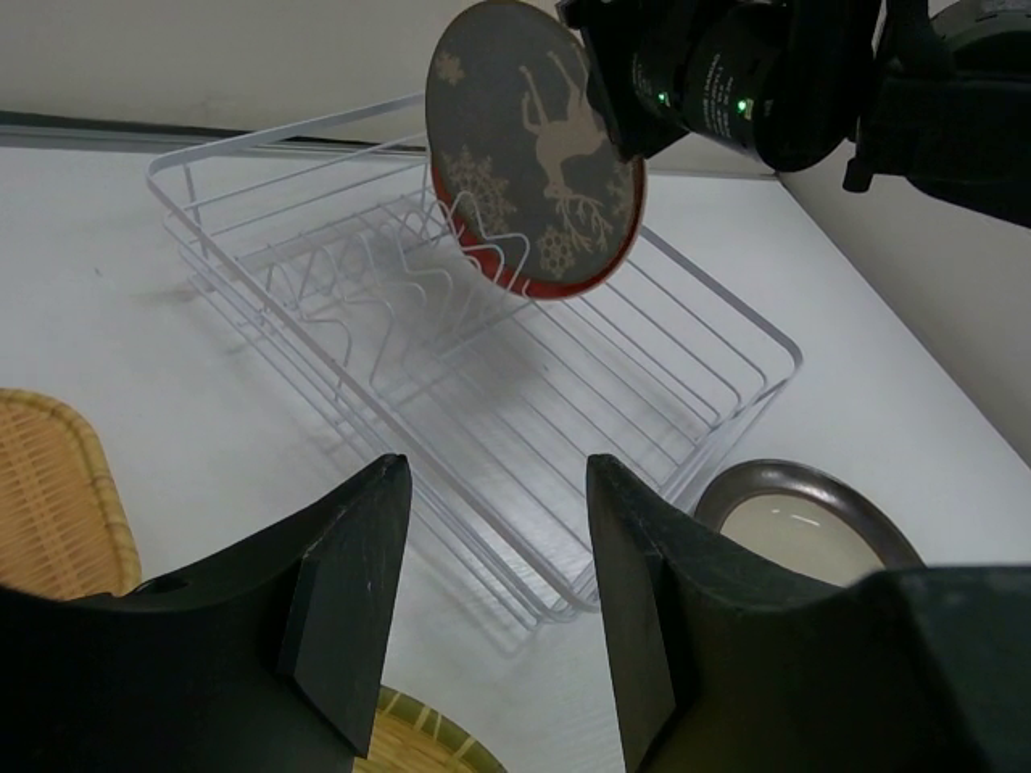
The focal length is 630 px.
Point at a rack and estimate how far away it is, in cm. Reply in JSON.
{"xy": [327, 256], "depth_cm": 56.1}
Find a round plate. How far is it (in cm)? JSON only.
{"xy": [535, 186], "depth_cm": 49.3}
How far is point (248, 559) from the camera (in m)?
0.08
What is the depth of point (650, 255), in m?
0.72
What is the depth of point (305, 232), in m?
0.57
